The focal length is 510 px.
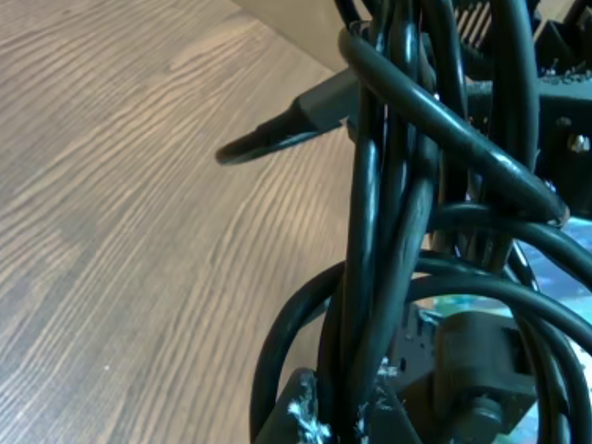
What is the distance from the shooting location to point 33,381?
369 mm

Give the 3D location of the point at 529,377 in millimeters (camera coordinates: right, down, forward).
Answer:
(166, 110, 348)

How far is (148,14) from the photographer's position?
2.277 ft

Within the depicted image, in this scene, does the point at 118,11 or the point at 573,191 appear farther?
the point at 118,11

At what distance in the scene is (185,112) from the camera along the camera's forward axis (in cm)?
61.1

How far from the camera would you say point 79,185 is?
48.4 cm

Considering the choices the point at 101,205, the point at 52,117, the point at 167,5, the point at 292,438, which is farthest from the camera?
the point at 167,5

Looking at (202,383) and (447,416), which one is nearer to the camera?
(447,416)

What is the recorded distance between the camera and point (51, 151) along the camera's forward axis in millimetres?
490

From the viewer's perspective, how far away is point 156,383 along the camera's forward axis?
407mm

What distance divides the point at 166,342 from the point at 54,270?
10.4 centimetres

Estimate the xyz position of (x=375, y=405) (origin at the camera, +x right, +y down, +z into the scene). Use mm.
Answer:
(12, 28, 77)

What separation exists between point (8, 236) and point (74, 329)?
0.093m

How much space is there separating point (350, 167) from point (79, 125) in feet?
1.122

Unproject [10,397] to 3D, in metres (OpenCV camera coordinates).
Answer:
(-0.187, 0.116, 0.357)

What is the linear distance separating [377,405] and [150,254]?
42.1cm

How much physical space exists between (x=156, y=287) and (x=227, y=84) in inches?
13.12

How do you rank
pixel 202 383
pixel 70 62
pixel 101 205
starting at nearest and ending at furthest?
1. pixel 202 383
2. pixel 101 205
3. pixel 70 62

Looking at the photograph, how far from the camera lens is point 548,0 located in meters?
0.701

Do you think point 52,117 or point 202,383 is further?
point 52,117

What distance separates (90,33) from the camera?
61.6 cm

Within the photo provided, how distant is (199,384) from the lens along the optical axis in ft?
1.382

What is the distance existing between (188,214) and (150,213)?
0.037 meters
